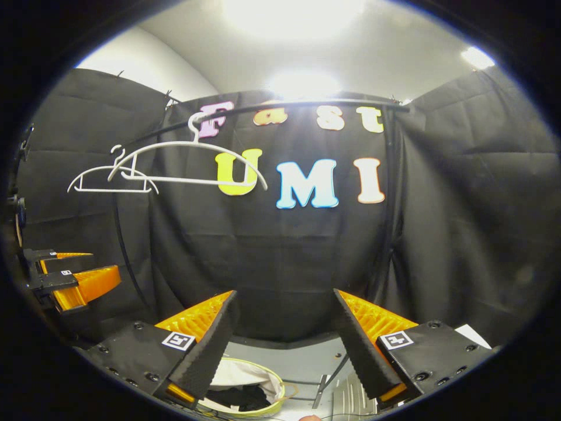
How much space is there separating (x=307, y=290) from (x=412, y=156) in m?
1.053

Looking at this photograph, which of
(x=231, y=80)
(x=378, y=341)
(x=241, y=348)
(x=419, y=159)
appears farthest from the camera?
(x=231, y=80)

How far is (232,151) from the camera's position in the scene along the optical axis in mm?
1125

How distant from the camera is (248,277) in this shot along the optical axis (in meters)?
0.996

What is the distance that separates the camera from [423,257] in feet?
2.164

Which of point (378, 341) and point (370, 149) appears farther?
point (370, 149)

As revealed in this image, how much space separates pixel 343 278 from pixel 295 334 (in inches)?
22.58

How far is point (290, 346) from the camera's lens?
3.251 ft

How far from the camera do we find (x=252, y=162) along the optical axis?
1.101 metres

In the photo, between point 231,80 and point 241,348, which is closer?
point 241,348

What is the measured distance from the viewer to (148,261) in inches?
37.77

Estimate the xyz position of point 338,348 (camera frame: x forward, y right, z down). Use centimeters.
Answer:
(96.2, 41.2, 113.6)

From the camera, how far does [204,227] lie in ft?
3.410

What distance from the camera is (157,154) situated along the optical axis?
3.504ft

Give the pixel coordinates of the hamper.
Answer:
(255, 374)

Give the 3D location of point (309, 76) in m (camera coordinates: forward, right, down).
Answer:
(2.065, 0.404, -2.240)

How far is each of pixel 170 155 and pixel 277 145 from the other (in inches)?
29.06

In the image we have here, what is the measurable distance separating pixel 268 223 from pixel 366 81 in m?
2.700
